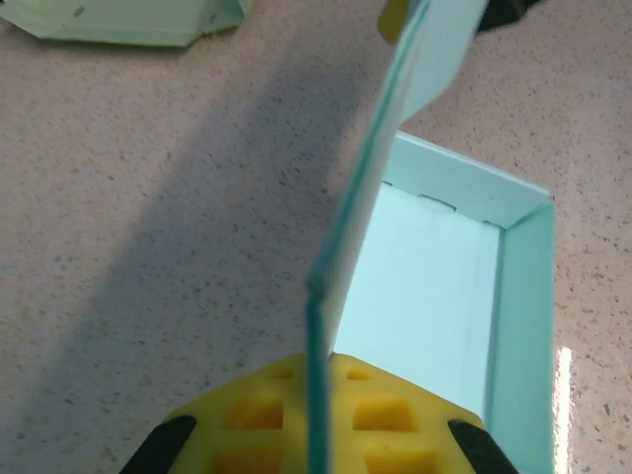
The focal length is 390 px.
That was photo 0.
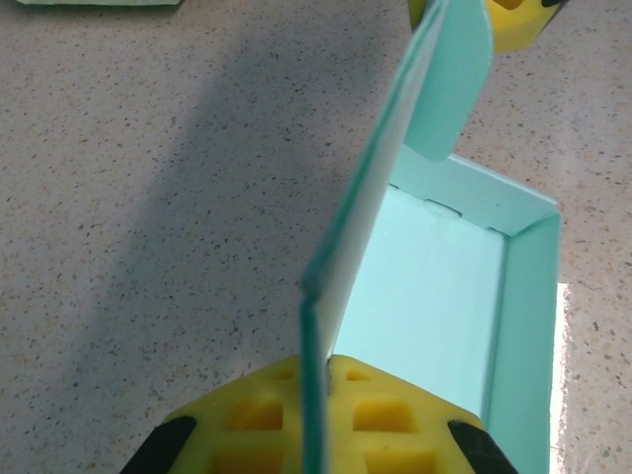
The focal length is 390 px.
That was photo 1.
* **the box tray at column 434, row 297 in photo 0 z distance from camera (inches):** 9
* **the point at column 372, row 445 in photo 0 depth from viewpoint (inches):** 2
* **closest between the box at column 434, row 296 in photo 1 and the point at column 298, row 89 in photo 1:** box at column 434, row 296 in photo 1
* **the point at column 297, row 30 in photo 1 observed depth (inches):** 13
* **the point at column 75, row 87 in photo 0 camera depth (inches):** 14
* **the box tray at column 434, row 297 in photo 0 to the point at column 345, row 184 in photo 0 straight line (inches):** 4
